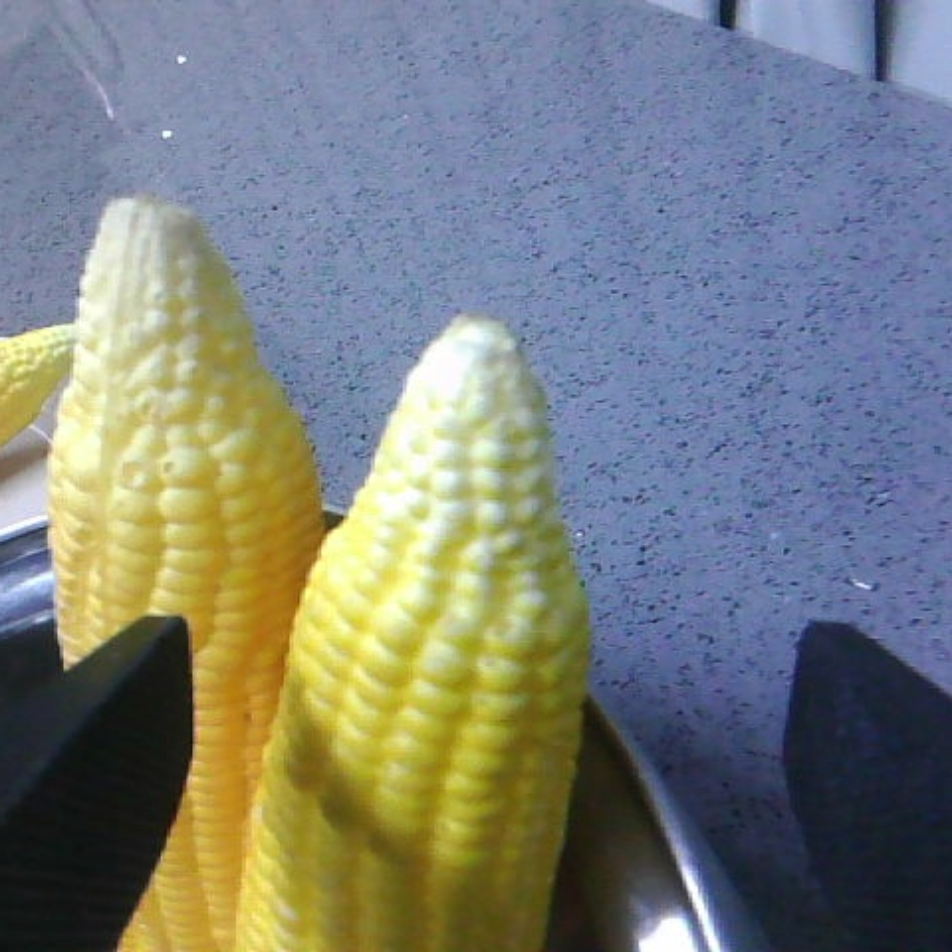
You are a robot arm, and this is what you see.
Prompt: Please state the horizontal and vertical adjustment that aligns the gripper's axis with the corn @ [409, 808].
Response: 0.012 meters to the left, 0.015 meters down

Prompt: What depth would a depth sensor at the camera report for the corn @ [409, 808]?
A: 0.123 meters
B: 0.027 meters
C: 0.058 meters
Response: A

